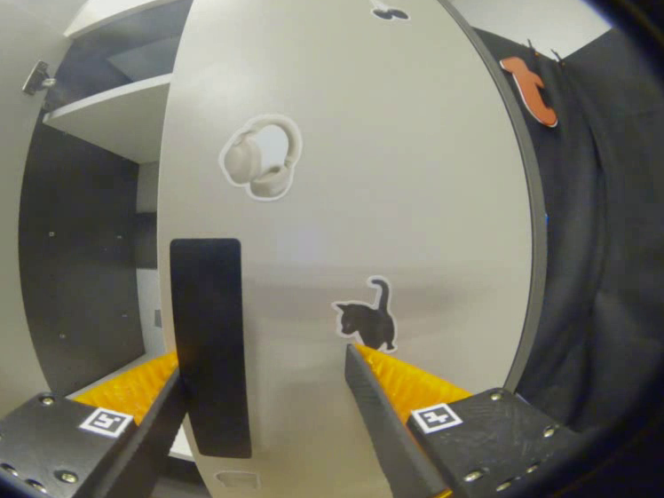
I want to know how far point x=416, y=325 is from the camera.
I'd say 5.9 in.
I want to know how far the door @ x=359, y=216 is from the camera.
I'd say 5.7 in.
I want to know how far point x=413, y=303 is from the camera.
I'd say 5.9 in.
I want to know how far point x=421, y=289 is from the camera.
I'd say 5.9 in.
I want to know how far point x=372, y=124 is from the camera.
I'd say 5.7 in.
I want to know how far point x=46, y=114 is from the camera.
I'd say 6.5 in.
